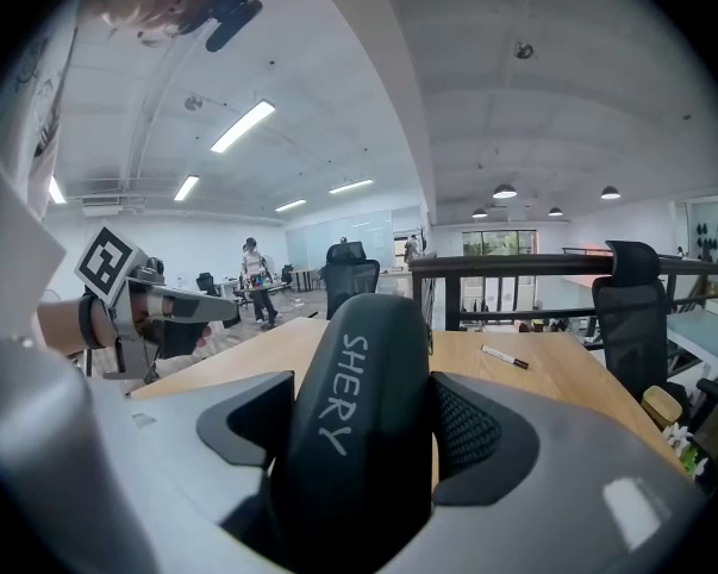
What distance separates the spot at x=250, y=181 from the camera?
3.95 m.
Tell me how much more distant the spot at x=331, y=235 is than the spot at x=256, y=394.
5.17 m.
Which one's nearer, the spot at x=426, y=179 or the spot at x=211, y=314?
The spot at x=211, y=314.
Which object, the spot at x=426, y=170 or the spot at x=449, y=142, has more distance to the camera?
The spot at x=449, y=142.
What is the true 3D distance from the spot at x=256, y=394 to the spot at x=331, y=235?
5.47 m.
